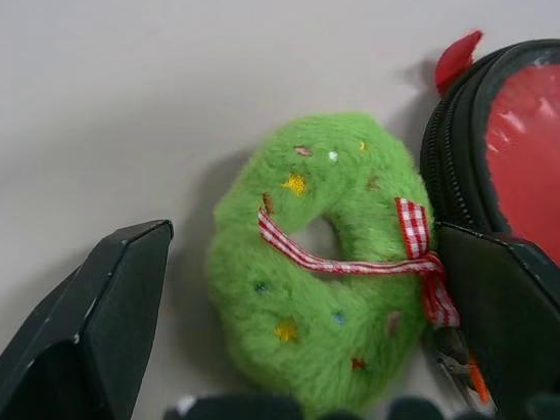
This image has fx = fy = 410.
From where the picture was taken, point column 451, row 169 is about 0.12m away.
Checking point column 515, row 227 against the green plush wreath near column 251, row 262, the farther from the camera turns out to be point column 515, row 227.
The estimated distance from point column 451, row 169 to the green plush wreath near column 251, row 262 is 0.07m.
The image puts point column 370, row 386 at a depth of 0.09m.
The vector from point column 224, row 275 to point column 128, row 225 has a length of 0.03m.
